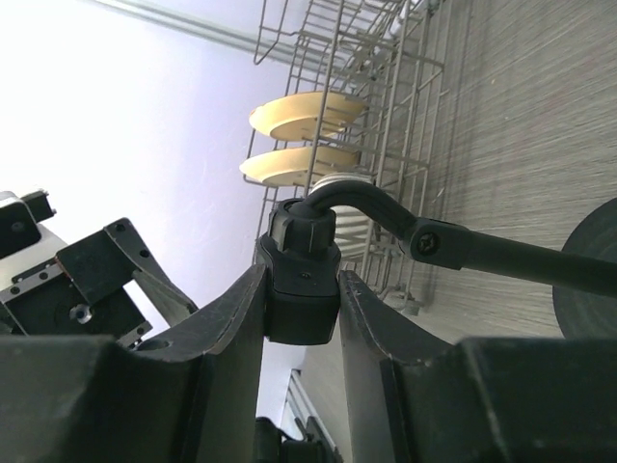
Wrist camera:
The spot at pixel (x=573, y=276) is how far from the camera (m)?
About 0.181 m.
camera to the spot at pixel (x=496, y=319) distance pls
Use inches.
About 12.1 in.
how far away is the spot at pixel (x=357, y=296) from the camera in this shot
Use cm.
About 11.0 cm.
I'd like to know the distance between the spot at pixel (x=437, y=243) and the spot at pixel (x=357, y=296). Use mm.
About 77 mm.
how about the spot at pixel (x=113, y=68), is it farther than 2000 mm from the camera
No.
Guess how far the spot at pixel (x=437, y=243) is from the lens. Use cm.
About 17.1 cm.
